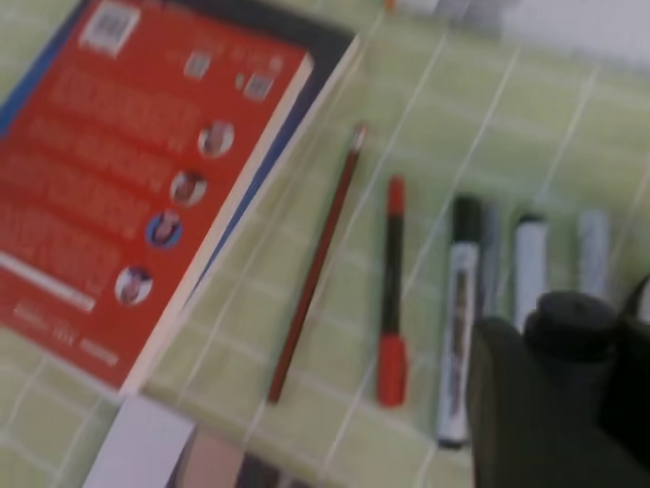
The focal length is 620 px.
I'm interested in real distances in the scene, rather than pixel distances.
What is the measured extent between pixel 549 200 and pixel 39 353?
325 mm

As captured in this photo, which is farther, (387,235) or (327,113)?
(327,113)

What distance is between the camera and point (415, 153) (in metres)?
0.383

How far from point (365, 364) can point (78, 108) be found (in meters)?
0.251

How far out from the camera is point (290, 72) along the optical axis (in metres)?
0.386

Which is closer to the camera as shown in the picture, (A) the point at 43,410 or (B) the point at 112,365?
(B) the point at 112,365

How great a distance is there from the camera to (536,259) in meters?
0.337

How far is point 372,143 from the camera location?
391 mm

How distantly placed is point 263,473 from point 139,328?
0.352ft

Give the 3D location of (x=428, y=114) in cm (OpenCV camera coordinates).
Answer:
(7.1, -9.2, 38.8)

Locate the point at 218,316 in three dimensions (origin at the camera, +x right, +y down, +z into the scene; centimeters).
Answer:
(-5.8, 3.4, 37.8)

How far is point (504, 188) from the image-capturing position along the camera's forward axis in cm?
36.3

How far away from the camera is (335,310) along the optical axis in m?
0.365

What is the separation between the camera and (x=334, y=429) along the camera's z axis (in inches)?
13.63

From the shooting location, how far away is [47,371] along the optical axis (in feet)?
1.281

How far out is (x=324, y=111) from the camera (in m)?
0.403

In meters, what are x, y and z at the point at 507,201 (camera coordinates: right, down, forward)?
(0.112, -0.035, 0.361)

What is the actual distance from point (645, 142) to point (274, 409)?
10.24 inches

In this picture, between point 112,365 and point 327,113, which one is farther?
point 327,113

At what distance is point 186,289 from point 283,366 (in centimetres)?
7.4

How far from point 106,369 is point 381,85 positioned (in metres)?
0.243
